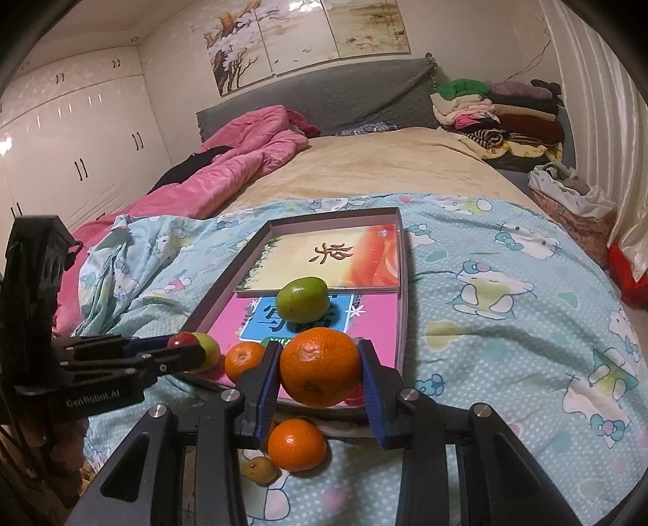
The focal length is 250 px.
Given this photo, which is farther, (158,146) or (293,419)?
(158,146)

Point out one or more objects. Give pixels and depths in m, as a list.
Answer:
- pink quilt (226, 178): 0.724 m
- small yellowish fruit (259, 469): 0.140 m

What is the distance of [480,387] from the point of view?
156 millimetres

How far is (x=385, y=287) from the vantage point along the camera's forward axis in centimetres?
25.4

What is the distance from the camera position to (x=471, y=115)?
100.3 cm

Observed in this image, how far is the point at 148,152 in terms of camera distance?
1953 millimetres

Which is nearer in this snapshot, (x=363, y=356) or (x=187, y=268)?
(x=363, y=356)

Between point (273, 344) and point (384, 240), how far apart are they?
251 millimetres

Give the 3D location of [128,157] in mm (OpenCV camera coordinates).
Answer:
(-1981, -1300, 1725)

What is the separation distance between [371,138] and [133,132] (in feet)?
8.099

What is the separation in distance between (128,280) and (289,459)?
1.445ft

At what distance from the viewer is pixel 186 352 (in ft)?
0.502

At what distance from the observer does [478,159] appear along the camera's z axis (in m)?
0.638

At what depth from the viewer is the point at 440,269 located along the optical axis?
260mm

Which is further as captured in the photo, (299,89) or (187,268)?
(299,89)

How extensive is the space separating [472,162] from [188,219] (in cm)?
83.1

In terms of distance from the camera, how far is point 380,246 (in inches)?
12.35

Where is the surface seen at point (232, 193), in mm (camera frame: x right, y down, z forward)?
(-293, -298, 744)
